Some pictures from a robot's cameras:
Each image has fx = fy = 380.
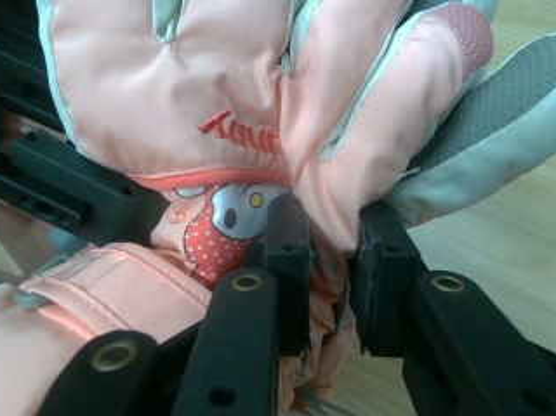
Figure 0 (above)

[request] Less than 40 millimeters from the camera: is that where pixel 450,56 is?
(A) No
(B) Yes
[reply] A
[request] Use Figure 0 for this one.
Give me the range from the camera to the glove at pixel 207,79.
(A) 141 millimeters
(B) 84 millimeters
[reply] B
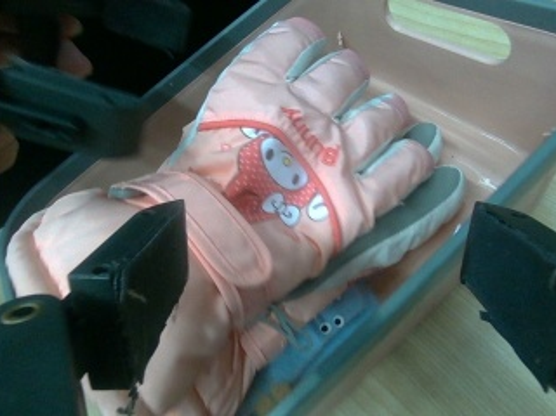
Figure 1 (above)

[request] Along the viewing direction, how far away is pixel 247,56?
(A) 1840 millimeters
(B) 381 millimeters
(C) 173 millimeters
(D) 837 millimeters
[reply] C
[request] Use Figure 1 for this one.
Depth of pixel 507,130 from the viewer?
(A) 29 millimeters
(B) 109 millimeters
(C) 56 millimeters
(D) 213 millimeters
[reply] D
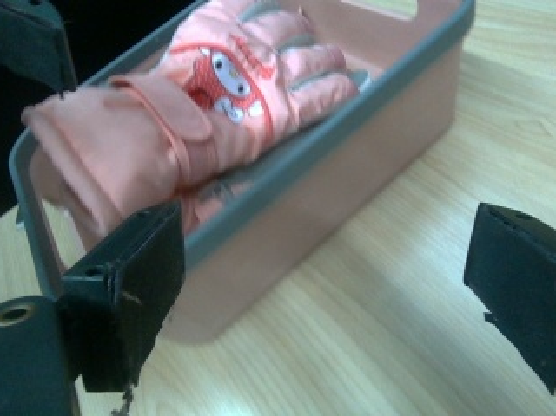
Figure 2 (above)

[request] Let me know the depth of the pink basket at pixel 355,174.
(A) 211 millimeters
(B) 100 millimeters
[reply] A
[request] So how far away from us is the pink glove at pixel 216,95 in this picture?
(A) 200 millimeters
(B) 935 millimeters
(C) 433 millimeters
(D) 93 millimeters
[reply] A
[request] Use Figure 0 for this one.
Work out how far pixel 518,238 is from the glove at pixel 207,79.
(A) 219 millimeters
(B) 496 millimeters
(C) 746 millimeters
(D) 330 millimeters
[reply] A
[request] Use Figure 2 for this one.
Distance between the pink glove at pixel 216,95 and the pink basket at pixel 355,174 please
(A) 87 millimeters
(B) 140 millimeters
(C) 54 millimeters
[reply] A
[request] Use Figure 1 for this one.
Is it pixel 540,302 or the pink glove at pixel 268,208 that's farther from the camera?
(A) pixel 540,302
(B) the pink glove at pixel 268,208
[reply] B
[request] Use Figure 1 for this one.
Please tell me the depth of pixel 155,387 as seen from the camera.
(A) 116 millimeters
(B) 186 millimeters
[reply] A
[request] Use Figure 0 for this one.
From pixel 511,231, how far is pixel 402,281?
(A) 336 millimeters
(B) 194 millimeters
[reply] B
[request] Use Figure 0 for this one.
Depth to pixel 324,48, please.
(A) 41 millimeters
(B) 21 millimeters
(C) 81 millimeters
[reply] C
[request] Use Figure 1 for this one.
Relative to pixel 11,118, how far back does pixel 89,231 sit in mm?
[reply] 20 millimeters
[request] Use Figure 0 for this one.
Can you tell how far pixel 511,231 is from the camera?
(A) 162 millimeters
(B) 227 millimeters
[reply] B
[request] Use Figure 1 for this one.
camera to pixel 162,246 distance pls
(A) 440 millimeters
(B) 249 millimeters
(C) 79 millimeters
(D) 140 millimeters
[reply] C
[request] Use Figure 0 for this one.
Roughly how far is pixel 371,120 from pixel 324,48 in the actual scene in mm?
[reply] 19 millimeters
